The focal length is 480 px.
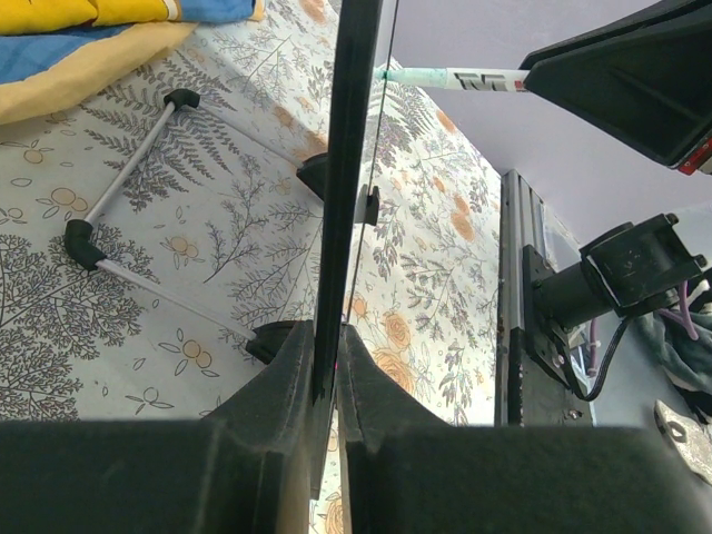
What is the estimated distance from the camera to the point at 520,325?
1.619 feet

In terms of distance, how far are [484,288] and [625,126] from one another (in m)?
0.276

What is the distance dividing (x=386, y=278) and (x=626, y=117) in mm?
199

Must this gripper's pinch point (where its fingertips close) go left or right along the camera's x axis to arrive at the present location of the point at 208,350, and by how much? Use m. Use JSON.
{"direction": "left", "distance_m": 0.066}

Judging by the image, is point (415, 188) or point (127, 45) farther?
point (415, 188)

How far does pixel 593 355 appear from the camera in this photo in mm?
589

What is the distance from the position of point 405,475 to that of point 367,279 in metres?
0.332

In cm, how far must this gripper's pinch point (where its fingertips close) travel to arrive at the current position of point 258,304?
13.7

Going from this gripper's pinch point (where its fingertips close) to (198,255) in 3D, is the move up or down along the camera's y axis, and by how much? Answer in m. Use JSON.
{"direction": "up", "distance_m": 0.027}

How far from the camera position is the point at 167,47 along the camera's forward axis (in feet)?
1.054

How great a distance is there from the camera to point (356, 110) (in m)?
0.078

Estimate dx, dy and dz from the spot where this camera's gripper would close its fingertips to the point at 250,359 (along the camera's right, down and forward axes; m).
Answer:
(-0.047, 0.029, 0.104)

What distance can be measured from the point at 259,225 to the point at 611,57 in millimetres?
212

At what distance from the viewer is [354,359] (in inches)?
4.26

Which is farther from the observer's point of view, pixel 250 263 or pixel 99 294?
pixel 250 263

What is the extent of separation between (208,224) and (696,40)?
25.4 cm

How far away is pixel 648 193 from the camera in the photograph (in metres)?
0.776

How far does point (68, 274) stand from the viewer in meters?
0.207

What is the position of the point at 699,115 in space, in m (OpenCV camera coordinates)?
(0.157, -0.070, 0.225)

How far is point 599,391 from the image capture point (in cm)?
50.5

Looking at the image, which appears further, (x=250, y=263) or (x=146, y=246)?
(x=250, y=263)

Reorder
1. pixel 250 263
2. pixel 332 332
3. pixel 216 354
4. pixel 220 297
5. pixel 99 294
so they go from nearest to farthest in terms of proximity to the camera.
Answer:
pixel 332 332, pixel 99 294, pixel 216 354, pixel 220 297, pixel 250 263

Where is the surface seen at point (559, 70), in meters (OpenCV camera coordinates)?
(0.095, -0.092, 0.227)

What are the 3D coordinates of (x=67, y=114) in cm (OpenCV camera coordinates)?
(-15.6, -8.2, 25.0)

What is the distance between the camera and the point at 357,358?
11.0 centimetres

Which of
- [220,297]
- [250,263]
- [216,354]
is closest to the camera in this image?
[216,354]

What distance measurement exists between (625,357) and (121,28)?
72.8cm
